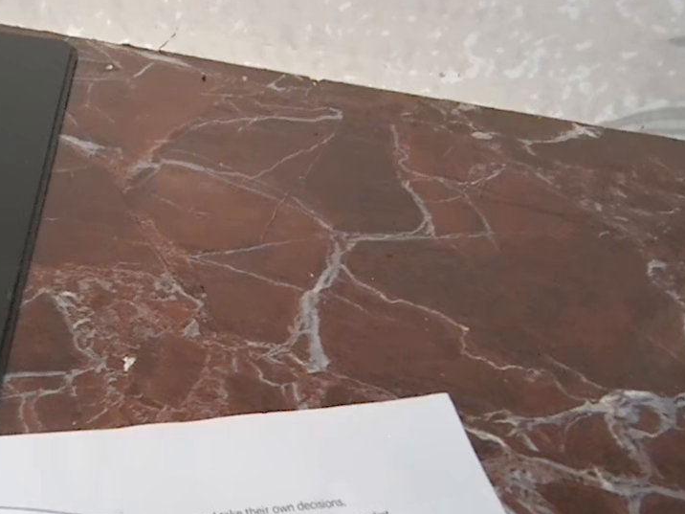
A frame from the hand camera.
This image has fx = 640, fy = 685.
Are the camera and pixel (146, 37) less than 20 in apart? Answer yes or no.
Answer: yes
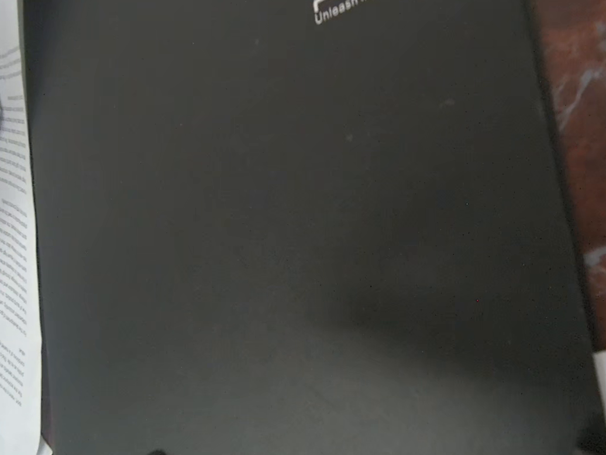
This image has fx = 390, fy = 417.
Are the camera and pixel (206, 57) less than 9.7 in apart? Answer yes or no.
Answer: yes
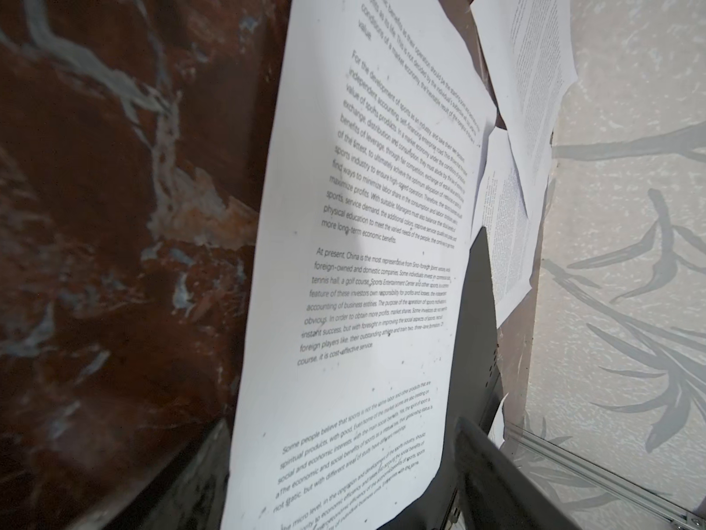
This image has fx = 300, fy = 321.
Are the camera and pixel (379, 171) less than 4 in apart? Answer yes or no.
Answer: no
